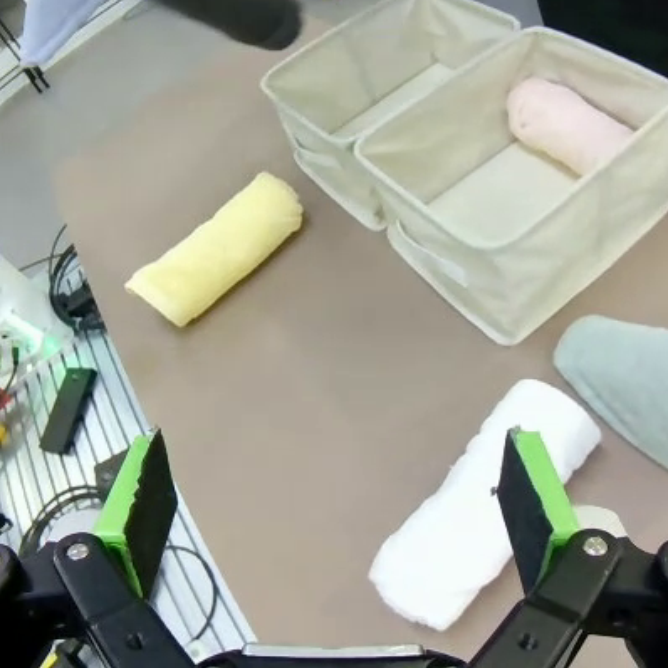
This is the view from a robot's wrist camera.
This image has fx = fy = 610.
### Would you mind estimating how wide the yellow roll is? Round it. Reply in plain English.
3 in, roughly.

### Which sits closer to the camera, the yellow roll or the white towel at (450, 547), in this frame? Reply in plain English.
That would be the white towel.

### The yellow roll — how long is it? Round it. Reply in plain English.
My estimate is 8 in.

### Now find how far the yellow roll at (182, 284) is from the white towel at (450, 547). Round it. Reply in plain English.
Looks like 17 in.

